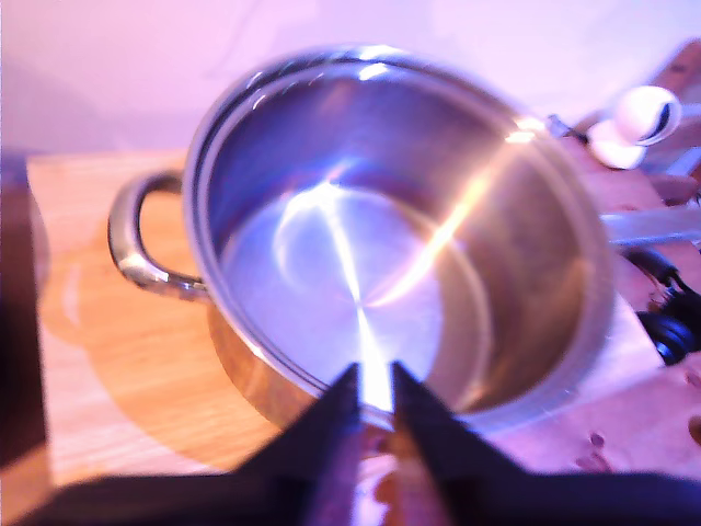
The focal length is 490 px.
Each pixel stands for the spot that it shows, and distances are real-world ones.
Between pixel 441,199 and pixel 219,403, how far is it? They're about 21 centimeters apart.
Need depth of pixel 679,215 from the camera. I'd estimate 34 centimeters.
How far is pixel 441,199 from where the picture was taken? It's 38 centimeters away.
